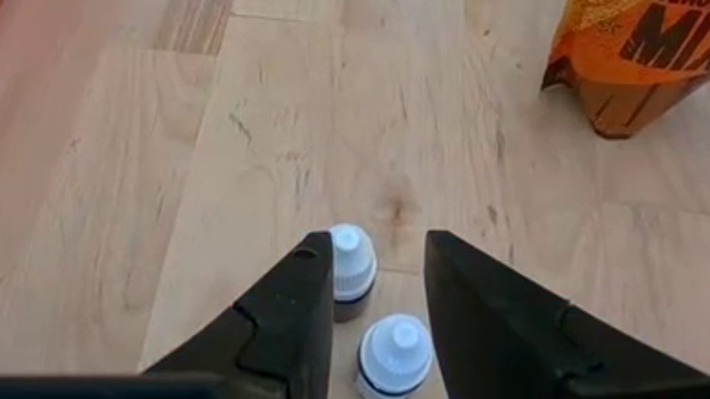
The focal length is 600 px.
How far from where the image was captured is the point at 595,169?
0.208m

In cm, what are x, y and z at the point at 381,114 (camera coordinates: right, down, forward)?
(0.9, -3.1, 21.3)

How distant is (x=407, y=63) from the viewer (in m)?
0.224

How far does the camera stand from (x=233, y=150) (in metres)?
0.204

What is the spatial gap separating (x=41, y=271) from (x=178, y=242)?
4.3cm

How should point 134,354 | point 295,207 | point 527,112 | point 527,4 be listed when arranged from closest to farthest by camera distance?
point 134,354 → point 295,207 → point 527,112 → point 527,4

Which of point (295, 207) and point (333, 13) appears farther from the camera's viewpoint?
point (333, 13)

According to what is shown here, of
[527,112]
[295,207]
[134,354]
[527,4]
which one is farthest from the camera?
[527,4]

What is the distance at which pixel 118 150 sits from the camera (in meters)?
0.201

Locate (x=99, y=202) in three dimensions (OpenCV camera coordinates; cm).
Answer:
(-8.5, 0.1, 19.3)

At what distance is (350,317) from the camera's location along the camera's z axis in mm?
178

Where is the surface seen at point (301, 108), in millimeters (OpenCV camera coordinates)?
(-20, -33, 212)

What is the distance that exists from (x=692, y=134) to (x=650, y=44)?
0.055 m

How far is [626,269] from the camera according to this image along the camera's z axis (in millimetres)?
194

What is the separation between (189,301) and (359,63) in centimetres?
10.6

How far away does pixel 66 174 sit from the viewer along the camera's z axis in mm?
197

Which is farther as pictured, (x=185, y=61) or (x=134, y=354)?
(x=185, y=61)

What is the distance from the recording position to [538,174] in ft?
0.677

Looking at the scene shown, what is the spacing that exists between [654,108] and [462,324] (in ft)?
0.486

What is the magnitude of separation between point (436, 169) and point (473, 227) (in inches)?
0.93

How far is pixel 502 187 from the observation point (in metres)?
0.204

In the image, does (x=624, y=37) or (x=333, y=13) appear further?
(x=333, y=13)
